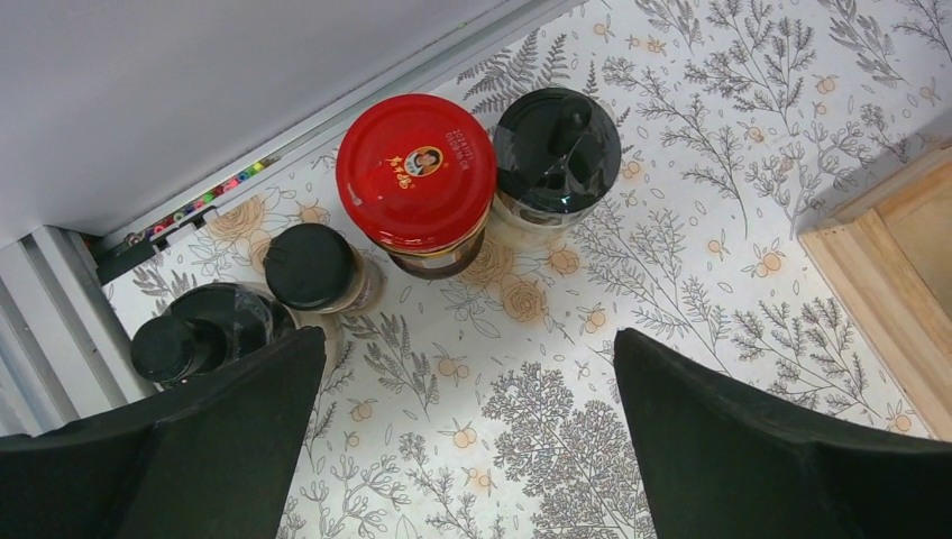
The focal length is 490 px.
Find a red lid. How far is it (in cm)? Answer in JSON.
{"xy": [414, 157], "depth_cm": 19.5}
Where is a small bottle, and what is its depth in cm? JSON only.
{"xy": [326, 281], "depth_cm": 21.9}
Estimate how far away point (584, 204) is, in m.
0.22
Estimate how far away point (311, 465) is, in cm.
30.9
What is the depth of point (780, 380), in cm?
32.6
